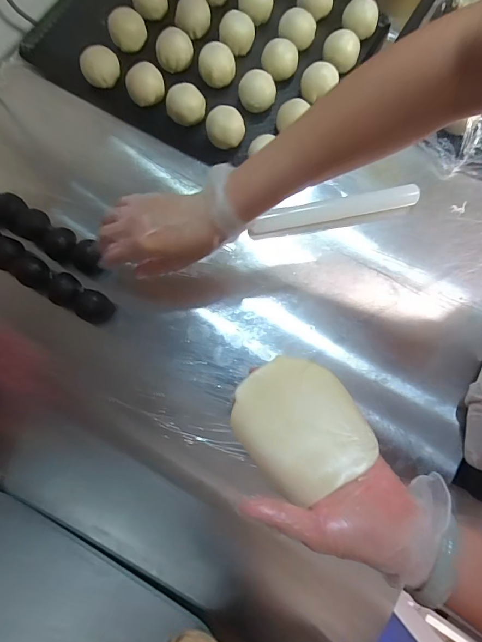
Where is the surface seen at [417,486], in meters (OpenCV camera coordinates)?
(0.135, 0.127, 0.288)

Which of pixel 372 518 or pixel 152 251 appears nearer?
pixel 372 518

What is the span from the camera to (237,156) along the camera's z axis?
1.719ft

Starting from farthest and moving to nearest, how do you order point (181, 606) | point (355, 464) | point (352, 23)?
point (352, 23), point (181, 606), point (355, 464)

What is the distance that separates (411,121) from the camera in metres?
0.28

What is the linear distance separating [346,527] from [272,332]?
246 mm

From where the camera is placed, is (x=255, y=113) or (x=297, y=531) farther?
(x=255, y=113)

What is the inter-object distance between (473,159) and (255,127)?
0.982 feet

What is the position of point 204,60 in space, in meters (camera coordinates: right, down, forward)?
(-0.050, -0.358, 0.517)

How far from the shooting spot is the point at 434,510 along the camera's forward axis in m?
0.27

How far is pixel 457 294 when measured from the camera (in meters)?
0.49

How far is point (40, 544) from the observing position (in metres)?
0.36

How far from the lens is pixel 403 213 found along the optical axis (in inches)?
19.70

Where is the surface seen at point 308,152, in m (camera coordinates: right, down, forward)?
(0.053, -0.131, 0.294)

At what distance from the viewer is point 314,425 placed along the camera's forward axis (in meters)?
0.29

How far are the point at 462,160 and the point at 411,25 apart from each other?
29.1cm

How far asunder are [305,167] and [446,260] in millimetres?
290

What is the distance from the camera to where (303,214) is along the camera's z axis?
48.9cm

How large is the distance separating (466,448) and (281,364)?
27.5 centimetres

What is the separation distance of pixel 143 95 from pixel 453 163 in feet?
1.42

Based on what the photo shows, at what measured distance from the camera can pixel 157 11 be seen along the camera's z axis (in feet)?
1.87

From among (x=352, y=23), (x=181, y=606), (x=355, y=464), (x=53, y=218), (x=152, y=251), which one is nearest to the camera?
(x=355, y=464)

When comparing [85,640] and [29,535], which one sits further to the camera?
[29,535]
